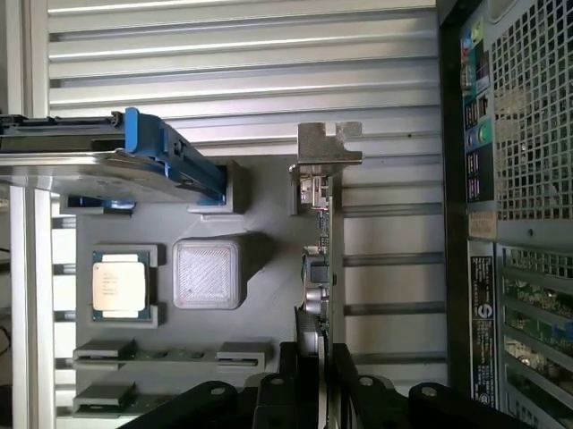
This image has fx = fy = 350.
**Question:** Is the camera closer to pixel (114, 225) than to pixel (475, 89)? (Y/N)
**Answer:** N.

**Question:** I want to know how far pixel (84, 63) is from the camera.
**Answer:** 11.9 inches.

**Question:** Any idea how far pixel (511, 389) is from pixel (363, 338)?
**Answer:** 4.2 inches.

**Question:** I need to know if pixel (411, 297) is closer than 8.5 inches to the camera. (Y/N)
**Answer:** N.

**Question:** Report the point-to-point distance between pixel (84, 63) and pixel (475, 89).
**Answer:** 12.4 inches.

**Question:** depth of pixel (363, 338)
**Answer:** 11.1 inches.

**Question:** Camera distance of pixel (511, 389)?
**Answer:** 9.7 inches.

